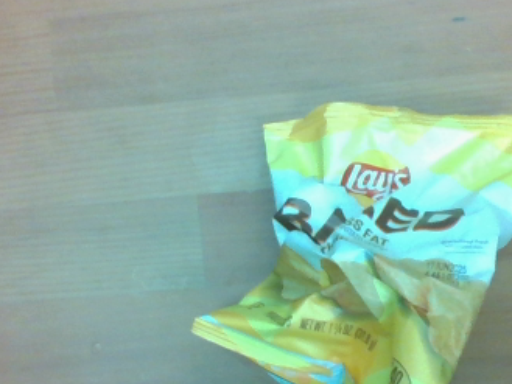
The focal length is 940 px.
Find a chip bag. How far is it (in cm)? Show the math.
Pixel: (402, 201)
Edges: (277, 209), (480, 302)
Span in the image = √((480 − 277)² + (302 − 209)²) = 223 px
Real span ≈ 9.1 cm
Depth = focal length × real span ÷ span in the image = 940 × 9.1 ÷ 223 = 38.4 cm
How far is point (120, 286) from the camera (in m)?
0.421
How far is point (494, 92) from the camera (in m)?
0.416
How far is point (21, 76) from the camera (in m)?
0.421
